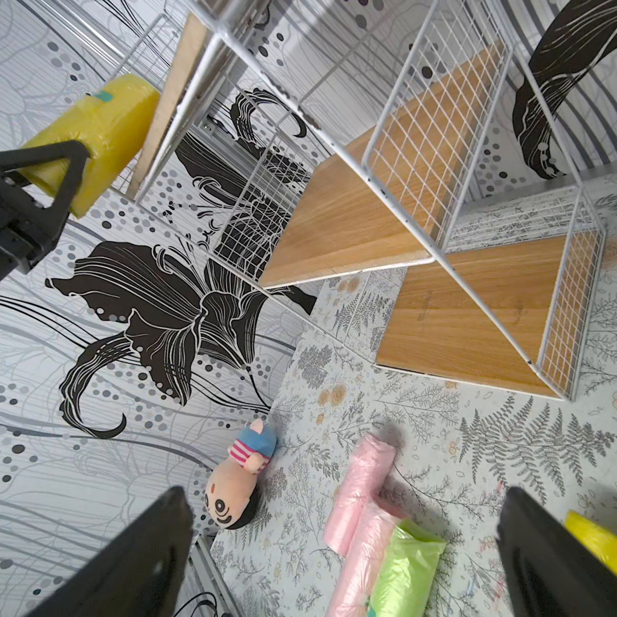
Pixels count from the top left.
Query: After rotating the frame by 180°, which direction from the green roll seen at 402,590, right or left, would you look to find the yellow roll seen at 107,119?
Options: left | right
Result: right
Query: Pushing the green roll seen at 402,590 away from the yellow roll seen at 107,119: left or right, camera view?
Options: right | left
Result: right
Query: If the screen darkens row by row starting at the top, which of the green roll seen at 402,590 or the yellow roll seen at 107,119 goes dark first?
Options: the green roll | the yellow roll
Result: the yellow roll
